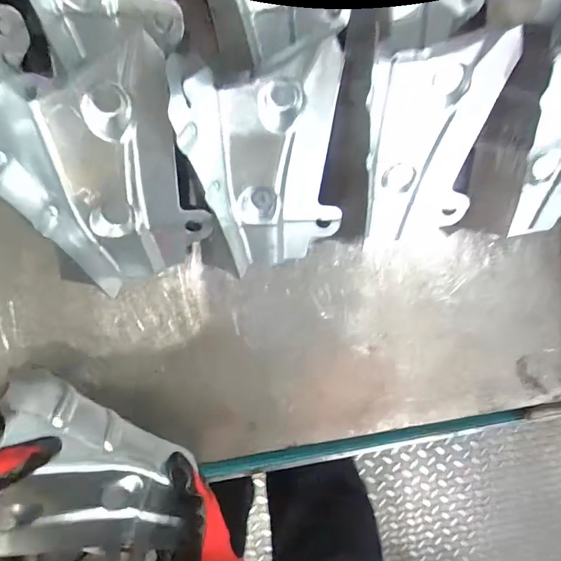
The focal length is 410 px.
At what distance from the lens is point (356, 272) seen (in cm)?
48.7

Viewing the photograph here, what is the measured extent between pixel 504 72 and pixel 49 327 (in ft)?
1.709

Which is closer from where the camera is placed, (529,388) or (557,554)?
(529,388)

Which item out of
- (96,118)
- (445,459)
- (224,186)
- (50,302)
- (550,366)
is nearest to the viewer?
(96,118)

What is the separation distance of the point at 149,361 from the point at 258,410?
0.149 meters

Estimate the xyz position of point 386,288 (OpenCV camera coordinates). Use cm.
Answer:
(12.8, 0.9, 49.3)

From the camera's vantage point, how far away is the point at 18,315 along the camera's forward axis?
454mm

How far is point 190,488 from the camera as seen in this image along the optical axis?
15.32 inches

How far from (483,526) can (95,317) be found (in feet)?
3.247

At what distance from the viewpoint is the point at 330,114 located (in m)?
0.346

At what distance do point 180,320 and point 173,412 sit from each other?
125 millimetres

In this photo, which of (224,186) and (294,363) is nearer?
(224,186)

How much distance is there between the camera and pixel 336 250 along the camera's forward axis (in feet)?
1.587

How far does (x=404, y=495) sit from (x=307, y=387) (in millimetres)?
577

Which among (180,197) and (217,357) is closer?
(180,197)

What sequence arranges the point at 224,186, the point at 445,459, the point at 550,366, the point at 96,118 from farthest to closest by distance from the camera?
the point at 445,459 → the point at 550,366 → the point at 224,186 → the point at 96,118

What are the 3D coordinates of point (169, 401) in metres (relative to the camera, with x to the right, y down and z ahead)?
(-0.137, 0.149, 0.502)

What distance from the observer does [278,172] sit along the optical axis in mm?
367

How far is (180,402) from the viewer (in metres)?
0.506

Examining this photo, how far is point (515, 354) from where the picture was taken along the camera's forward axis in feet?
1.691

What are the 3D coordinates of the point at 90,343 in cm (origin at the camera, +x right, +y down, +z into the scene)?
(-21.7, 7.2, 46.4)

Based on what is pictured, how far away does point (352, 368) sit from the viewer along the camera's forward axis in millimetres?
505

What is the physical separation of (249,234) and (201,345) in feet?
0.529
